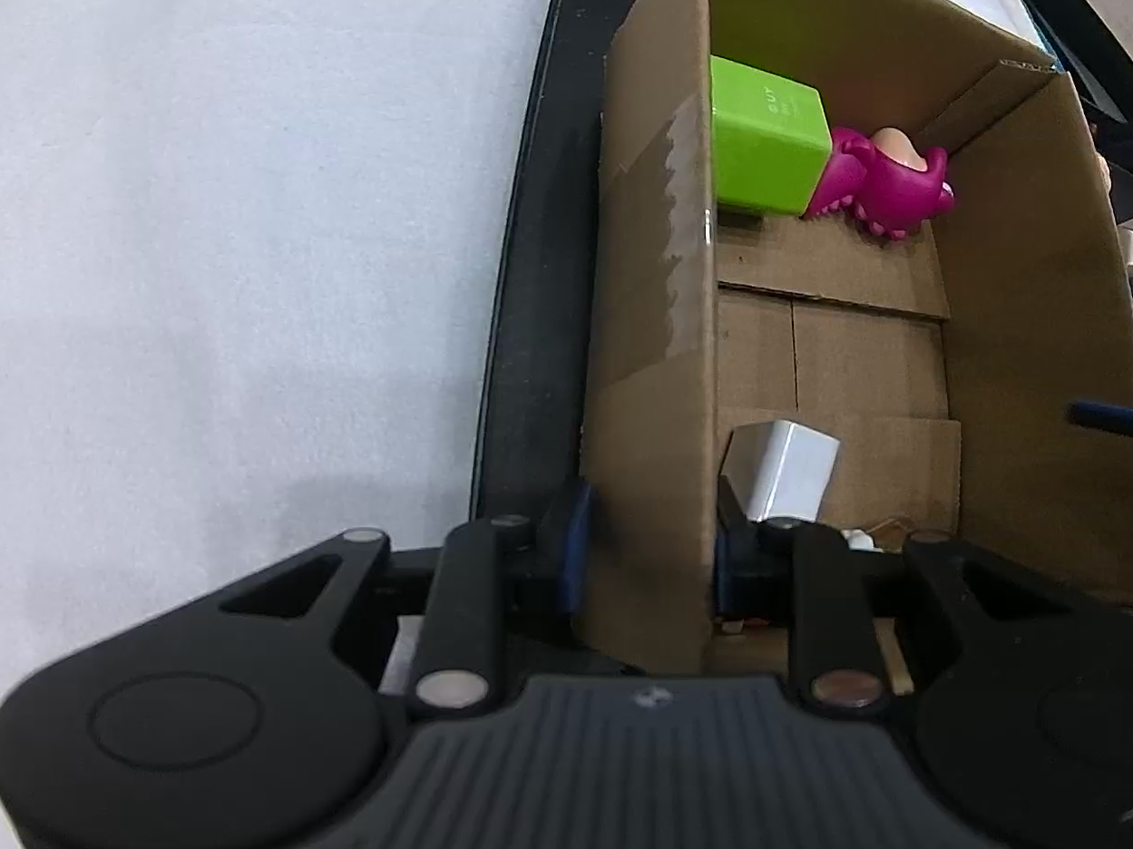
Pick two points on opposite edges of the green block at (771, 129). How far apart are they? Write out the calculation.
True size ≈ 4.8 cm
Edge pixels: (770, 73), (773, 212)
Size in pixels = √((773 − 770)² + (212 − 73)²) = 139 px
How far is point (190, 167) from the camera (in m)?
0.201
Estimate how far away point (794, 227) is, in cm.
26.0
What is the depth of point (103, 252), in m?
0.183
